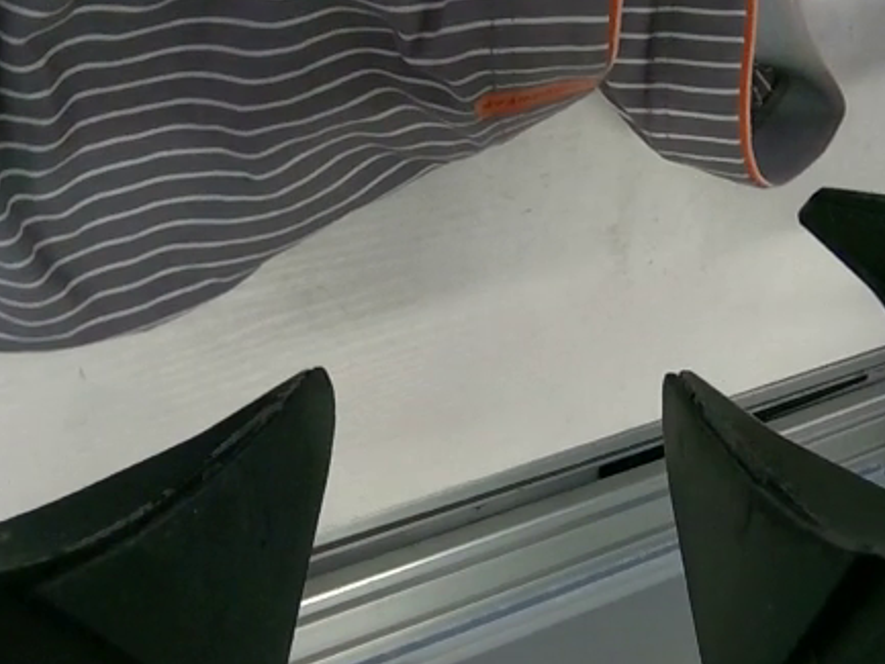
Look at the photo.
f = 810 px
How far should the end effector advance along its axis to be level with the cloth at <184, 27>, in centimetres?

6.9cm.

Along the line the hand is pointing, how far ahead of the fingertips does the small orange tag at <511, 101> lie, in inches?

2.8in.

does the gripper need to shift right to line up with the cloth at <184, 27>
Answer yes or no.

No.

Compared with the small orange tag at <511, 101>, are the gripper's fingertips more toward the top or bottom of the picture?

Bottom.

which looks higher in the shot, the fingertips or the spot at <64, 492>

The fingertips.

